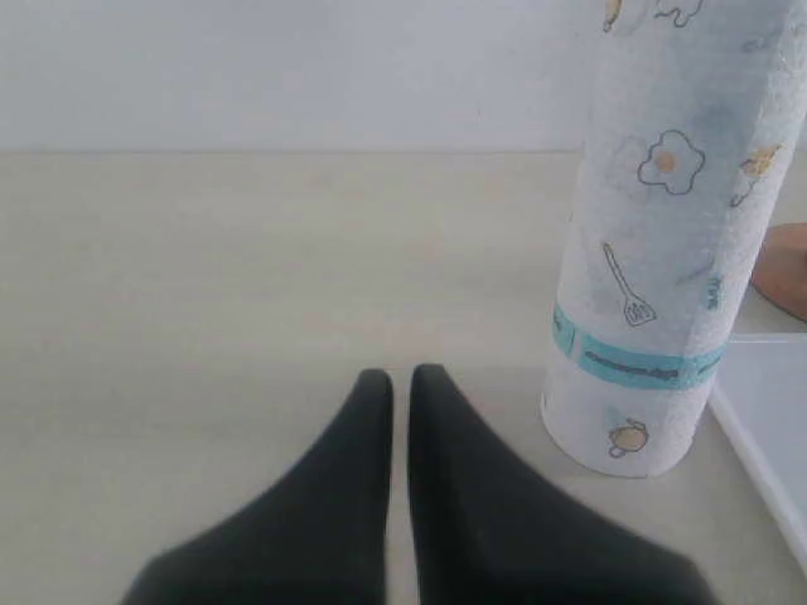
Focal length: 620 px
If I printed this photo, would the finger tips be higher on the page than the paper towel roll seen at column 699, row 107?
no
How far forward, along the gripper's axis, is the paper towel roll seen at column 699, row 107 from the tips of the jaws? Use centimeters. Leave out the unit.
13
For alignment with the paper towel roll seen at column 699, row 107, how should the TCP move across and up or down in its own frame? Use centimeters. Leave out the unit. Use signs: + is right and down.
[10, -5]
